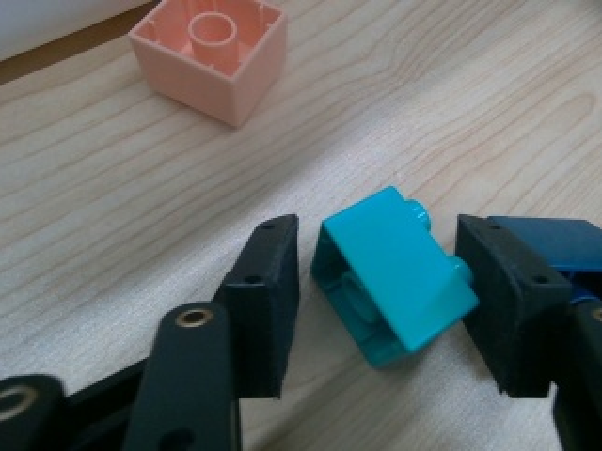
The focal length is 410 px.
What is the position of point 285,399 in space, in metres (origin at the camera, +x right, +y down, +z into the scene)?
(-0.004, 0.042, 0.099)

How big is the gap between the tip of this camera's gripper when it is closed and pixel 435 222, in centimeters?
2.4

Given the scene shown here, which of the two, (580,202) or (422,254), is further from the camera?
(580,202)

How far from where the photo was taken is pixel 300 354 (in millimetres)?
104

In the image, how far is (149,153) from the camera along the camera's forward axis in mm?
125

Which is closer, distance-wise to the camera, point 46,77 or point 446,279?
point 446,279

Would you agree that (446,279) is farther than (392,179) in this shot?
No

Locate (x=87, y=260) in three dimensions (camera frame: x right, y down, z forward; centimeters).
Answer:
(-5.5, 0.9, 11.1)

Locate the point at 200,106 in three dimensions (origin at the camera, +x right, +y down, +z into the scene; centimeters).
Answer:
(-3.0, -3.6, 12.5)

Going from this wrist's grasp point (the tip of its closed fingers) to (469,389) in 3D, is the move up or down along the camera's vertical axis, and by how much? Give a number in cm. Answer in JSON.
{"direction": "down", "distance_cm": 3.5}

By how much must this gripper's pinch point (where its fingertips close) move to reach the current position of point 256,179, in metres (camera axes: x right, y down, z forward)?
(-0.033, -0.021, 0.011)

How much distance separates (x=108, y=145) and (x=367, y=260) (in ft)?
0.292

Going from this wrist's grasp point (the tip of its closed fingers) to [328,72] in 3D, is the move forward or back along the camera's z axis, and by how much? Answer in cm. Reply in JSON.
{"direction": "forward", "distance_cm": 3.0}

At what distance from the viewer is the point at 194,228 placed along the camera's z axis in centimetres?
11.6

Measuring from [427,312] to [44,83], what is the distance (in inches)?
5.21

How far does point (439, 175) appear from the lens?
128 millimetres

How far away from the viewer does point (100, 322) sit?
10.4cm

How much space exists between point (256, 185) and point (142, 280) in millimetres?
41

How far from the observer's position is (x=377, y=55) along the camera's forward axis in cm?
14.7

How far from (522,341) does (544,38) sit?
149 mm

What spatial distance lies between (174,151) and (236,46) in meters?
0.036

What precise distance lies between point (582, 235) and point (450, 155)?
0.052 metres

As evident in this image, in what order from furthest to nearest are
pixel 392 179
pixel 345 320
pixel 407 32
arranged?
1. pixel 407 32
2. pixel 392 179
3. pixel 345 320

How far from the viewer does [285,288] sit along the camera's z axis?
79 mm

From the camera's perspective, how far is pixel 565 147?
136 mm

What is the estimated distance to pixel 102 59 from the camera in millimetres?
138

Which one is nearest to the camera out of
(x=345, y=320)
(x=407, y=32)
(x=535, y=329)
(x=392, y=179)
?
(x=535, y=329)
